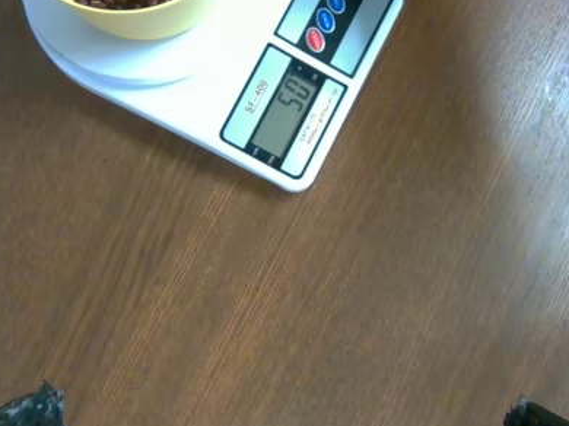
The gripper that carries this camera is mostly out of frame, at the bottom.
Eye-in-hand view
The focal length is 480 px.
To face the bowl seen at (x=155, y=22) head-on, the arm should shift in its camera frame up.
To touch the scale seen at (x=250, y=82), the robot must shift its gripper 2.4 cm left, 4.1 cm up and 23.2 cm forward.
The left/right gap between the gripper fingers and the bowl measures 6.8 cm left.
Along the tool axis, the bowl sits beyond the tool tip by 19.5 cm.
